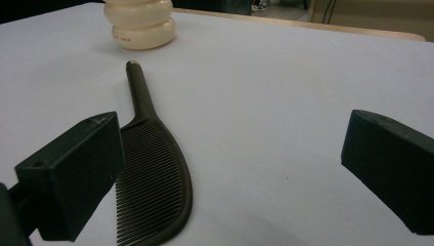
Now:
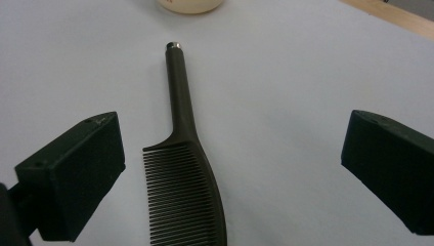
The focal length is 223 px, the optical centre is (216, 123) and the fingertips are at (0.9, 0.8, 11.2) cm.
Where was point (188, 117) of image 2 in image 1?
[147, 104]
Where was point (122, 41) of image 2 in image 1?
[89, 74]
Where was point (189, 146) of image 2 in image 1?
[151, 122]
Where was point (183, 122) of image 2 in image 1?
[142, 107]
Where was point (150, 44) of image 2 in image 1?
[113, 71]
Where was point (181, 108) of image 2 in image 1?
[141, 99]
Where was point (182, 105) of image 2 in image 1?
[142, 97]
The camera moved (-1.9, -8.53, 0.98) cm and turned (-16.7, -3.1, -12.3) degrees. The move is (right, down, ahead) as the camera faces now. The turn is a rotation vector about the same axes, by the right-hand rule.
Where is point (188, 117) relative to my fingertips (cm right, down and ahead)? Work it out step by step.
In image 1: (147, 104)
Lens distortion: small
Corrected for the turn = (147, 104) rotated by (16.7, 3.1, 12.3) degrees = (168, 22)
Parallax in y = 22 - 117 = -95 px
Pixels from centre = 22 - 123 = -101 px
Depth = (focal length * move down - pixels from centre * move ahead) / parallax = (223 * (-8.53) - (-101) * 0.98) / (-95) = (-1902.19 - (-98.98)) / (-95) = -1803.21 / (-95) = 19.0 cm
Right of the camera = (x - centre x) * depth / focal length = (188 - 216) * 19.0 / 223 = -2.4 cm
Down from the camera = (y - centre y) * depth / focal length = (117 - 123) * 19.0 / 223 = -0.5 cm
Offset = (right, down, depth) - fingertips = (-2.4, -0.5, 19.0) - (0.9, 0.8, 11.2) = (-3.3, -1.3, 7.8) cm
Between the fingers? no
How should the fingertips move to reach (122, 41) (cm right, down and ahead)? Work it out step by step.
In image 1: (89, 74)
Lens distortion: small
Corrected for the turn = (89, 74) rotated by (16.7, 3.1, 12.3) degrees = (111, -27)
Parallax in y = -27 - 41 = -68 px
Pixels from centre = -27 - 123 = -150 px
Depth = (focal length * move down - pixels from centre * move ahead) / parallax = (223 * (-8.53) - (-150) * 0.98) / (-68) = (-1902.19 - (-147)) / (-68) = -1755.19 / (-68) = 25.8 cm
Right of the camera = (x - centre x) * depth / focal length = (122 - 216) * 25.8 / 223 = -10.9 cm
Down from the camera = (y - centre y) * depth / focal length = (41 - 123) * 25.8 / 223 = -9.5 cm
Offset = (right, down, depth) - fingertips = (-10.9, -9.5, 25.8) - (0.9, 0.8, 11.2) = (-11.8, -10.3, 14.6) cm
Between the fingers? no
